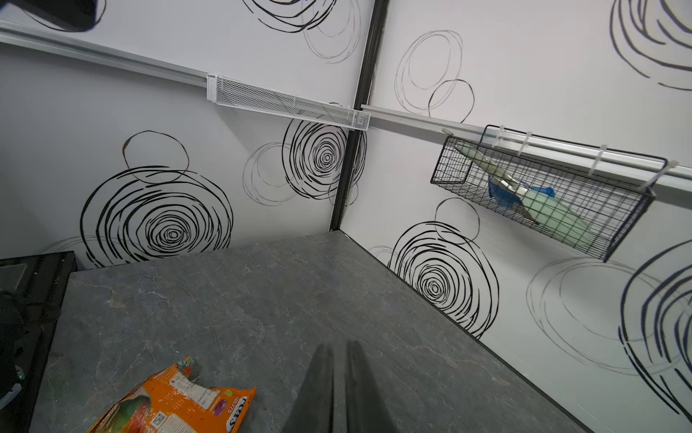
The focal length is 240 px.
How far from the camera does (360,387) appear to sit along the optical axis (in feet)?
0.228

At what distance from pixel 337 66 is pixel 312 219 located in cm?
48.3

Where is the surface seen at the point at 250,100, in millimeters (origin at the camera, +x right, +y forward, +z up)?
(-204, 562, 249)

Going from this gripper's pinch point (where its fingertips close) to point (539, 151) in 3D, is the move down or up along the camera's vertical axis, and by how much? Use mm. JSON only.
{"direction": "up", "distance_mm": 164}

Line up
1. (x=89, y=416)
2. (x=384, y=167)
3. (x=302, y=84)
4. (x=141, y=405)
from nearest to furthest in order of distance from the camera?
(x=141, y=405), (x=89, y=416), (x=302, y=84), (x=384, y=167)

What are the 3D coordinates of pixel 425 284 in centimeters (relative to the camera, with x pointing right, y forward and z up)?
(25.8, 71.1, -19.2)

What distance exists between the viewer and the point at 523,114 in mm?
503

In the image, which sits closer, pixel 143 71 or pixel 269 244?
pixel 143 71

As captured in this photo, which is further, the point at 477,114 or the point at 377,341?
the point at 477,114

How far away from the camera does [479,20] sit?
552mm

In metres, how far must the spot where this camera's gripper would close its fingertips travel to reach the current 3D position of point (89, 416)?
0.414

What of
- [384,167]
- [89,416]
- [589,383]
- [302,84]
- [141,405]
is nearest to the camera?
[141,405]

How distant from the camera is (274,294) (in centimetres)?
55.4

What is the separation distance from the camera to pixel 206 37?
1.733 feet

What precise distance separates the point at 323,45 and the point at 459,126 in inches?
17.09

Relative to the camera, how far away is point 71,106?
17.80 inches

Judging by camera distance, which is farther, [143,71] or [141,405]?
[143,71]

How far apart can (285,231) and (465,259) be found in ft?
1.862

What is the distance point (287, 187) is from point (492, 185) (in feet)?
1.882

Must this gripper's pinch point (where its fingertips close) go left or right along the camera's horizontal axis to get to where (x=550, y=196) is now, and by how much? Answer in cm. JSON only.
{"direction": "right", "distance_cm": 33.3}

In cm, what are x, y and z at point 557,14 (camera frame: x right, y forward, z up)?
(40.9, 45.1, 35.1)

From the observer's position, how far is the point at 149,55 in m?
0.484

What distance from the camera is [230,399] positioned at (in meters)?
0.315

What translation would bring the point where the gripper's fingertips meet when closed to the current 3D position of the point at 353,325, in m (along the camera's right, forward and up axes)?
(0.034, 0.431, -0.174)

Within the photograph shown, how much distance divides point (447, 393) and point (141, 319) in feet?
1.833

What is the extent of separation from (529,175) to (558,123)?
100 millimetres

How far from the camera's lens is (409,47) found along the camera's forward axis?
0.699 metres
